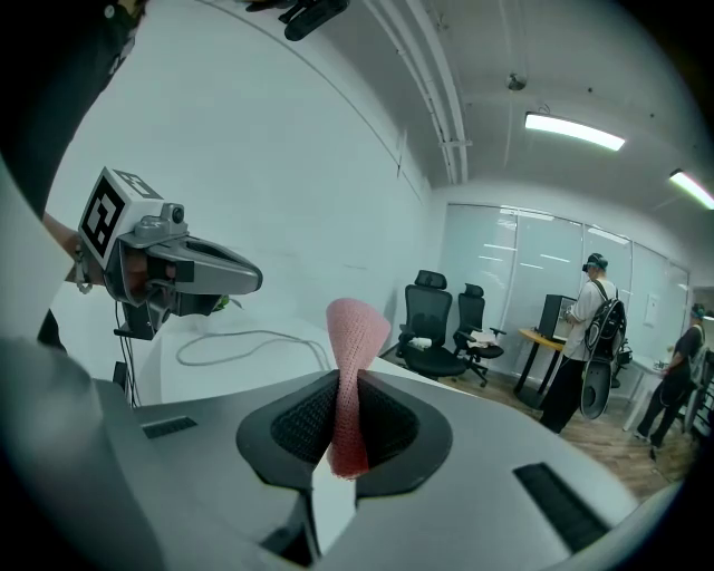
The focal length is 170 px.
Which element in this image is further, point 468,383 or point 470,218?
point 470,218

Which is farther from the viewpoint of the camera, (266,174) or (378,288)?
(378,288)

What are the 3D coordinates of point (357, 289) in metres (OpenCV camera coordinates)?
(0.021, 0.002, 1.299)

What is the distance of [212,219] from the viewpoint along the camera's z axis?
18.62 inches

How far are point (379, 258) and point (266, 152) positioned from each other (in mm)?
1155

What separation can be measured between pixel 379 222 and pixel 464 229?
174.4 centimetres

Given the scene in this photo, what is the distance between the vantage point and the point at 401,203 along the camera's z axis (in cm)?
163.0

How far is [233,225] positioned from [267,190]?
211 millimetres

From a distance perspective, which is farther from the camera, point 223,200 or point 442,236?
point 442,236

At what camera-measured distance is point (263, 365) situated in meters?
0.412

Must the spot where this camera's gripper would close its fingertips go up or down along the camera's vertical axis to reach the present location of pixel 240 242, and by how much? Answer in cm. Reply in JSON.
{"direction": "up", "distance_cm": 23.6}

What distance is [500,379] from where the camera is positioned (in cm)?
173.1

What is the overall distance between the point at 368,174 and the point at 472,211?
6.655 ft

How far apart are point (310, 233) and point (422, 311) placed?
4.336ft

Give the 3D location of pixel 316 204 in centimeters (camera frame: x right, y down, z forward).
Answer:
(-20.4, -44.9, 83.0)

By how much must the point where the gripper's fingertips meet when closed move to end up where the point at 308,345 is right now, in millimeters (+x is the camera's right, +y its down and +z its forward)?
(-161, 150, 480)

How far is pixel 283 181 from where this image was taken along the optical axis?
0.656 m

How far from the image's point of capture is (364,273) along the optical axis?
1.336m

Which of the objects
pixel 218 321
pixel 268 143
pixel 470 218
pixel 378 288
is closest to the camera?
pixel 218 321

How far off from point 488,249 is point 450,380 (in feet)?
6.251

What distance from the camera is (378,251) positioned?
144.5cm

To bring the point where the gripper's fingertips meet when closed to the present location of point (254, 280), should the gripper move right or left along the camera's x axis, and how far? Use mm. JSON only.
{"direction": "left", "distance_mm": 91}

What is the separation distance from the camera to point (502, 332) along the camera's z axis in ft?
5.878

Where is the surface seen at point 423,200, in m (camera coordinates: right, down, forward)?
(0.992, -1.292, 2.187)

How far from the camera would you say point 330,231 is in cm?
95.5

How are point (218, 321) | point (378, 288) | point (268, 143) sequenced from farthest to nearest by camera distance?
point (378, 288) > point (268, 143) > point (218, 321)

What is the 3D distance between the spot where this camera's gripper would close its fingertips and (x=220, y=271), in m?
0.133
